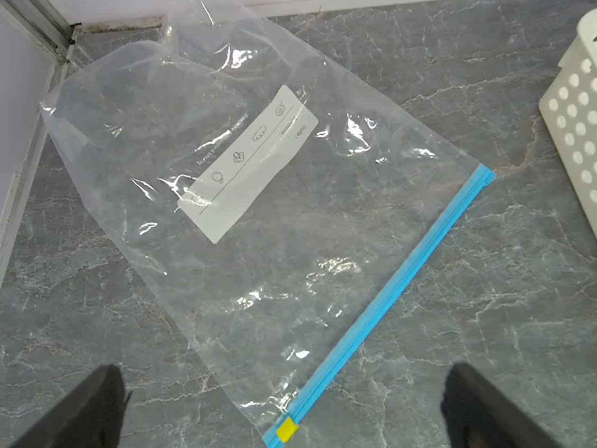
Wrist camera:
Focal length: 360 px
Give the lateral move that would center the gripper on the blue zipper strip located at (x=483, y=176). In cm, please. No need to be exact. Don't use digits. Seventeen centimetres to the right
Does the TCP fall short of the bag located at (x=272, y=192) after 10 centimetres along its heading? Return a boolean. True
